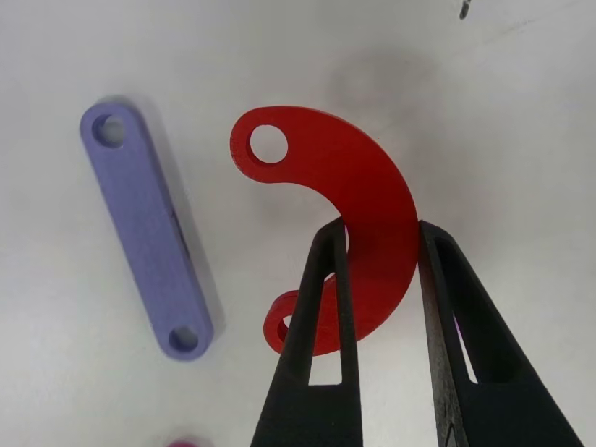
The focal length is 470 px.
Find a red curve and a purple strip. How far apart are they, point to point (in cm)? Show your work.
Red curve: pixel (340, 174), depth ≈ 11.6 cm
Purple strip: pixel (145, 231), depth ≈ 15.1 cm
Difference in the image plane ≈ 6.5 cm
Depth difference = 15.1 - 11.6 = 3.5 cm
Distance = √(difference in the image plane² + depth difference²) = √(6.5² + 3.5²) = 7.4 cm
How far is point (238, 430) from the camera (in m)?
0.177
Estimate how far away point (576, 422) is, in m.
0.185
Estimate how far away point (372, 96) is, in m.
0.154
